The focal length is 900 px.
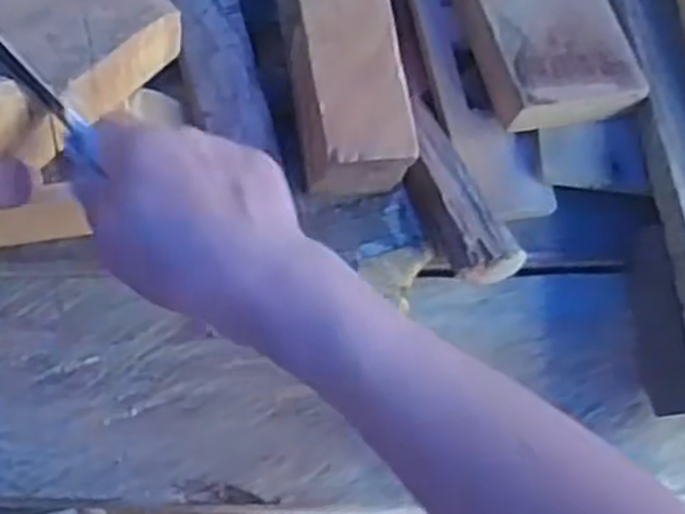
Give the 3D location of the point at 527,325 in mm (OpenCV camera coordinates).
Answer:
(99, 37, 510)

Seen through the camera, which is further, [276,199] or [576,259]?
[576,259]

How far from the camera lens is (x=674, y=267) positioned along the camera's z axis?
1.578ft

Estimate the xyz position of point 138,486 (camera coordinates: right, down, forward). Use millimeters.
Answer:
(-101, 113, 436)

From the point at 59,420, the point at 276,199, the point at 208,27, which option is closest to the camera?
the point at 276,199

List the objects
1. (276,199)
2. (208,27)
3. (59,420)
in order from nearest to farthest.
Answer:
1. (276,199)
2. (59,420)
3. (208,27)

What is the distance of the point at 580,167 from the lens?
1.679 feet

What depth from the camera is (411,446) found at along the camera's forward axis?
12.42 inches

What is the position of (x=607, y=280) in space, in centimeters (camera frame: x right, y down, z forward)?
(14.3, 1.2, 51.8)

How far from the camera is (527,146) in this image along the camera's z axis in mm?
513

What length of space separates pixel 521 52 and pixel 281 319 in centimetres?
25.8

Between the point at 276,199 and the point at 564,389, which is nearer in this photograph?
the point at 276,199

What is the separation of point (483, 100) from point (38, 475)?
317 millimetres

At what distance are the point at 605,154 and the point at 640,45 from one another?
0.07 m

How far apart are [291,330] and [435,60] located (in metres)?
0.27

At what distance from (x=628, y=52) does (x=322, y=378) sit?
12.11 inches

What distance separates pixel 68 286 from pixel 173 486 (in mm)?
117

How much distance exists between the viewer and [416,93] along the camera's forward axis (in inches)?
21.10

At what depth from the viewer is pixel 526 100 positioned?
491 mm

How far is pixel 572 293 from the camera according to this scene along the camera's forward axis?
521mm

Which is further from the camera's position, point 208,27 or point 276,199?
point 208,27

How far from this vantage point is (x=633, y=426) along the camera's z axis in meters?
0.49

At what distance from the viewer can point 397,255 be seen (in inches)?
18.84
